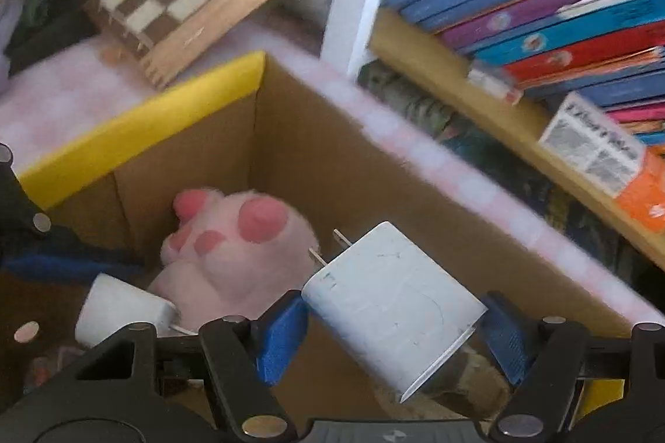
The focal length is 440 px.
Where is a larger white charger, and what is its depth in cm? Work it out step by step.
Position in the image: (392, 310)
Edge pixels: (348, 350), (435, 262)
Size in pixels = sqrt((435 - 348)^2 + (350 - 262)^2) = 124 px
True size: about 4.0 cm
Distance = focal length * true size / size in pixels = 440 * 4.0 / 124 = 14.2 cm
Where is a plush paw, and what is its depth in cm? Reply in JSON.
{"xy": [232, 246], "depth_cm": 18.5}
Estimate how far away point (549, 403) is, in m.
0.06
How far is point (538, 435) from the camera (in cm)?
5.2
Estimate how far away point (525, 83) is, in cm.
39.7
